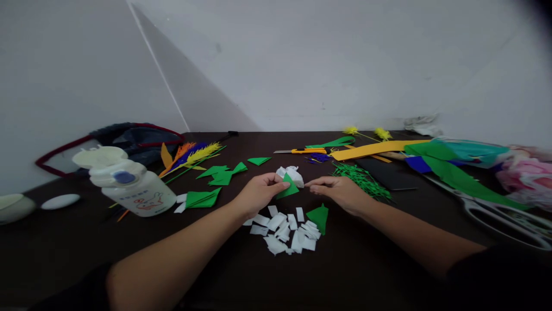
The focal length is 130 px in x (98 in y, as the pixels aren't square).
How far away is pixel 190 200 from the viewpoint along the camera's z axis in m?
0.313

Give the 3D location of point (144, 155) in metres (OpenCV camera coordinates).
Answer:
(-0.447, 0.009, 0.461)

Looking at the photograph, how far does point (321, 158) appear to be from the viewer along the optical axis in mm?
483

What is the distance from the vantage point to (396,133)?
710mm

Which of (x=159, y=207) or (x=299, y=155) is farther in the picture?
(x=299, y=155)

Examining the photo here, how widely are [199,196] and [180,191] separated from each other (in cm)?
6.9

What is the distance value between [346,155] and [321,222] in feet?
1.083

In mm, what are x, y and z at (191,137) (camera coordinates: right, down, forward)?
(-525, -135, 835)

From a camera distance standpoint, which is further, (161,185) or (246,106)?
(246,106)

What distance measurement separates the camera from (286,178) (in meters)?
0.266

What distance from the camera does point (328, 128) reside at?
2.414 ft

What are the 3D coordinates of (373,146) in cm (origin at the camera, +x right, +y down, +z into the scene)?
(38.3, -3.8, 52.9)

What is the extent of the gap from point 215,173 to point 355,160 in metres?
0.464

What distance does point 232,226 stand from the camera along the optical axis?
0.204m

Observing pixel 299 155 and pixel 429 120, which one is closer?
pixel 299 155

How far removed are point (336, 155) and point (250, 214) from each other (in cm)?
40.8

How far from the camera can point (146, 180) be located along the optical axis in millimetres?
248

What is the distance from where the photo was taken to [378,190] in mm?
330

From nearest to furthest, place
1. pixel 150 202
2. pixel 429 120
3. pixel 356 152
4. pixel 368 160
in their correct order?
pixel 150 202
pixel 368 160
pixel 356 152
pixel 429 120

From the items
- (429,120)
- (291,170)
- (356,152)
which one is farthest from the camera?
(429,120)

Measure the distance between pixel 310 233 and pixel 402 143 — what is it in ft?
1.851

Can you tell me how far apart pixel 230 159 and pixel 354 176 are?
41.0 centimetres

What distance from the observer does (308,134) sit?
75.1 cm
